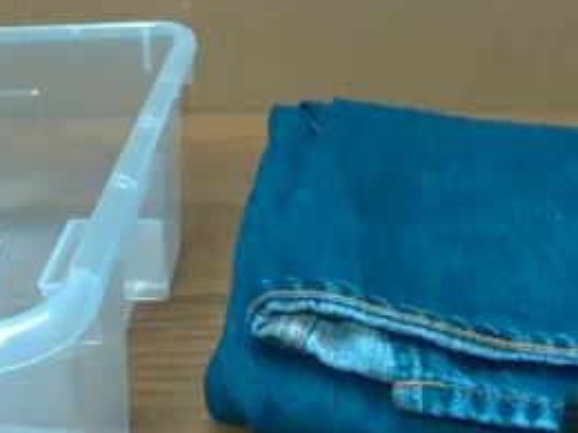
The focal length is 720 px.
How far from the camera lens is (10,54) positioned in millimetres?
409

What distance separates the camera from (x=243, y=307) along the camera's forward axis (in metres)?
0.330

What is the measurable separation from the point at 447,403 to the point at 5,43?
308 mm

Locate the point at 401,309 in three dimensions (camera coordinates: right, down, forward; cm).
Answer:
(4.7, 3.9, 31.8)

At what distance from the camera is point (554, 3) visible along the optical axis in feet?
1.922

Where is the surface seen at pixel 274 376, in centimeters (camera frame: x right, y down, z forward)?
(-0.7, 6.7, 31.3)

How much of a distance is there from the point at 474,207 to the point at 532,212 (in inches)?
1.14

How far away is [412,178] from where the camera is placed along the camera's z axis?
0.416 metres

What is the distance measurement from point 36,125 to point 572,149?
33.0cm

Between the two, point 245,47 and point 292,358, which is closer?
point 292,358

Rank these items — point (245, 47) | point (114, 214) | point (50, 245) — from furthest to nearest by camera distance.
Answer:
1. point (245, 47)
2. point (50, 245)
3. point (114, 214)

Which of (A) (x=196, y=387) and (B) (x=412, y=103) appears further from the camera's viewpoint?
(B) (x=412, y=103)

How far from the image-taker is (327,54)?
0.612 m

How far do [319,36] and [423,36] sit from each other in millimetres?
86

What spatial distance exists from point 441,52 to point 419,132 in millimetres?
176

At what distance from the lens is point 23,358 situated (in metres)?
0.189

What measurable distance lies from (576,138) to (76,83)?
0.312 metres

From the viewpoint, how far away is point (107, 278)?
0.704 ft

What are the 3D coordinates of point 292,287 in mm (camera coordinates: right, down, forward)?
(1, 31, 322)

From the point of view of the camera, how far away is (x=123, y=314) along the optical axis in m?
0.278

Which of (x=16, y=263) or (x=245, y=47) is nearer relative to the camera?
(x=16, y=263)

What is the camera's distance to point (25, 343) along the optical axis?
19.0 centimetres

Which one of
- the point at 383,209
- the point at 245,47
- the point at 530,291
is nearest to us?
the point at 530,291
